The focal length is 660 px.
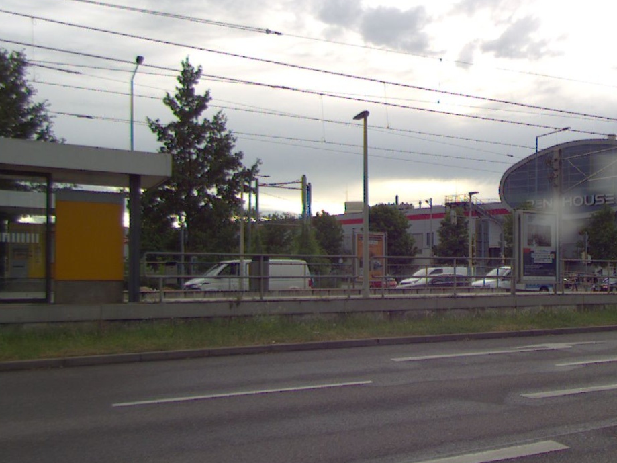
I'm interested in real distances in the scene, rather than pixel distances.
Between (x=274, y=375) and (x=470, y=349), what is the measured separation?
3.57 m

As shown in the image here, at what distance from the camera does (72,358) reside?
1011 cm

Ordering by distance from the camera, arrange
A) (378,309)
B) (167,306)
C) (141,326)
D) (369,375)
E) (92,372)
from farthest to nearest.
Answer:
(378,309)
(167,306)
(141,326)
(92,372)
(369,375)

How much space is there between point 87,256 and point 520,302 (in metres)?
9.97

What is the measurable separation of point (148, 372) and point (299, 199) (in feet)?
134

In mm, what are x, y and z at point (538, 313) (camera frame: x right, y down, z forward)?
(5208, 1783, 14401)

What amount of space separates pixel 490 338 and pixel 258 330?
4.23 m

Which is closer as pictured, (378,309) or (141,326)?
(141,326)

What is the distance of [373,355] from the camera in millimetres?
9970

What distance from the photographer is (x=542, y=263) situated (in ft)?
55.0

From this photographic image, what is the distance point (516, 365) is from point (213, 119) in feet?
104

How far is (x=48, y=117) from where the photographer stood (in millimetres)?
34218

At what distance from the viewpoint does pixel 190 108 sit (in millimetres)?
37943

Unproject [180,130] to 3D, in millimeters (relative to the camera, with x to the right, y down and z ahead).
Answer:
(-6462, -5077, 36904)

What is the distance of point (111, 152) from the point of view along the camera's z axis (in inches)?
507

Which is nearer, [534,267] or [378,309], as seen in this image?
[378,309]

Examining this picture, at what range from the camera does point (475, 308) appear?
1560 centimetres

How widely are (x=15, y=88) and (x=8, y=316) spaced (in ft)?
76.4

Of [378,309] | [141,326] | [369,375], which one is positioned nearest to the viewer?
[369,375]

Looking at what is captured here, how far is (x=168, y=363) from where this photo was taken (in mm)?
9585

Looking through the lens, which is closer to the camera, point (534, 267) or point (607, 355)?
point (607, 355)

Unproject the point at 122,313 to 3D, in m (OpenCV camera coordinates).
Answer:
(-3.31, 1.45, 12.87)

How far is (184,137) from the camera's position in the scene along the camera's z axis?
37802mm
